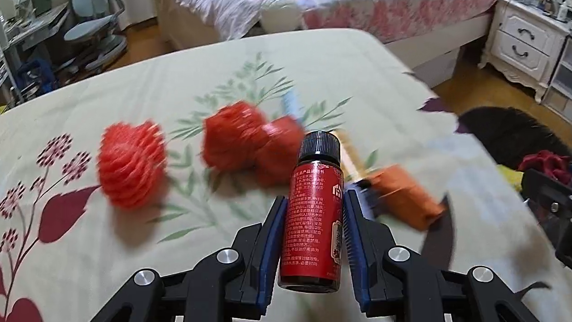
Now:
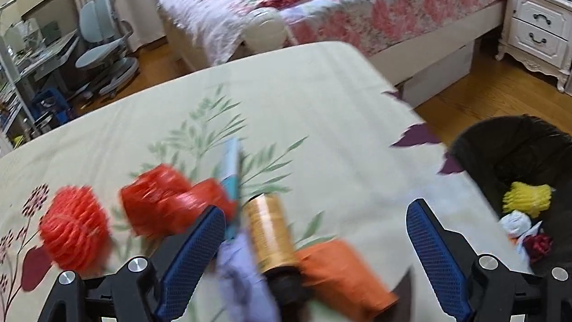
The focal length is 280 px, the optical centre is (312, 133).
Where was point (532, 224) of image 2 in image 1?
hidden
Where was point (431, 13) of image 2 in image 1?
[424, 17]
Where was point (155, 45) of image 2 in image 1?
[143, 25]
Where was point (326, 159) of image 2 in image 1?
[370, 114]
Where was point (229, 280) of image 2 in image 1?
hidden
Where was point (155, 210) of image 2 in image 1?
[241, 136]
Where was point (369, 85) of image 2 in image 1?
[391, 66]
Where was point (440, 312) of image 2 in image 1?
[473, 224]
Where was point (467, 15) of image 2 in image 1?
[456, 23]
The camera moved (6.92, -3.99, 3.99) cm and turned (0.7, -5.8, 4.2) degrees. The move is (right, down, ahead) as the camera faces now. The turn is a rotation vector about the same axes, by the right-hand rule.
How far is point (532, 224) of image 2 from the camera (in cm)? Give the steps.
In image 1: hidden, so can't triangulate
Depth by eye ~ 29.2 cm
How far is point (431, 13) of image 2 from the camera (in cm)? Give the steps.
In image 1: (424, 17)
Lens distortion: too large to triangulate
Depth by eye ~ 88.9 cm
